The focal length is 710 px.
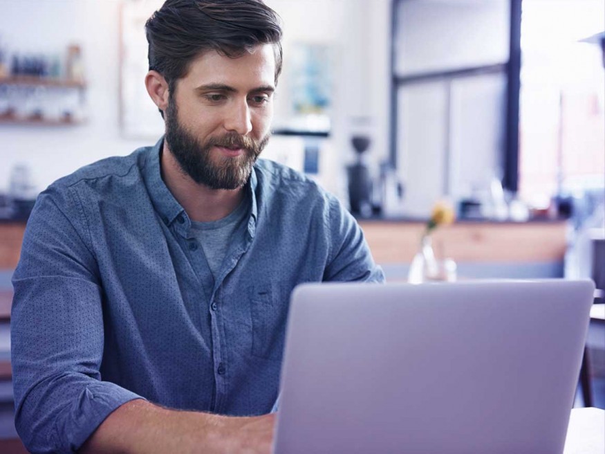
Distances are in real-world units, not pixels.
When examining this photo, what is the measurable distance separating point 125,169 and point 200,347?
0.37m

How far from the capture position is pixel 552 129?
20.1 ft

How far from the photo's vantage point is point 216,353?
1.26 meters

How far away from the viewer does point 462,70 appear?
589 centimetres

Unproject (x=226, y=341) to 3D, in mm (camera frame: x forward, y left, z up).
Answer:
(1277, 138, -207)

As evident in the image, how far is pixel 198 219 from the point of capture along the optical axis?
135 centimetres

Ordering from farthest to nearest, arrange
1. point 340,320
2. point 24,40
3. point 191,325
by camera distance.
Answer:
point 24,40, point 191,325, point 340,320

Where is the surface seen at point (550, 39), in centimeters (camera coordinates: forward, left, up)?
(545, -191, 145)

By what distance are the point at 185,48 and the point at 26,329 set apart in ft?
1.83

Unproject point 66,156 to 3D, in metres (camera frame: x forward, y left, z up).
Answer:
(5.18, 1.74, 0.52)

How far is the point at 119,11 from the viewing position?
5270 mm

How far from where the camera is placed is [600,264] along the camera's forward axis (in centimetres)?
240

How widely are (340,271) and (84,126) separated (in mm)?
4298

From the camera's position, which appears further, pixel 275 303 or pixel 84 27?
pixel 84 27

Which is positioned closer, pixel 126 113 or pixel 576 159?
pixel 126 113

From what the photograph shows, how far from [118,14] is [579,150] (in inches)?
163

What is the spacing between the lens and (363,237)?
1.46 metres

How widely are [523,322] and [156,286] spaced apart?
696 millimetres

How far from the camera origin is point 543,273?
13.2ft

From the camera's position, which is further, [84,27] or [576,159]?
[576,159]

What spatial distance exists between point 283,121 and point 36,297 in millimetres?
5045

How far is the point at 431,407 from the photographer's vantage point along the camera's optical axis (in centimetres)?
73

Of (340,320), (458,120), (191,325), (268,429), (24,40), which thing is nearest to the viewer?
(340,320)
